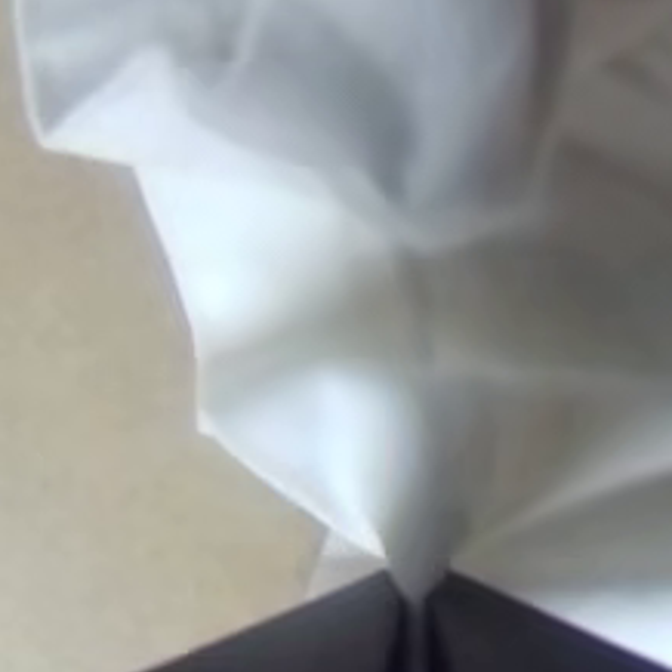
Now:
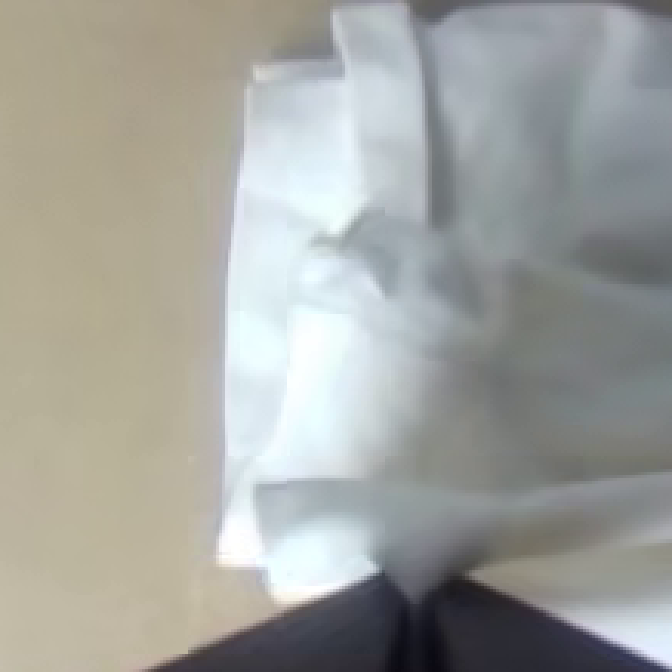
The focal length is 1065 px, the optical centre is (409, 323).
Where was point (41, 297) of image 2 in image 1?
out of view
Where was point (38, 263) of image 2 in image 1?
out of view
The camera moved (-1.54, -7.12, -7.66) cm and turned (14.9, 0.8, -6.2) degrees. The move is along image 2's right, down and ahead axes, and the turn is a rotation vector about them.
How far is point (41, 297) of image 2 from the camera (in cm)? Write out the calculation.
Match in image 1: out of view, so can't triangulate
Depth by eye ≈ 23.1 cm
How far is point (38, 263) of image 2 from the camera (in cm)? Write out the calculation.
Match in image 1: out of view, so can't triangulate
Depth by eye ≈ 23.3 cm
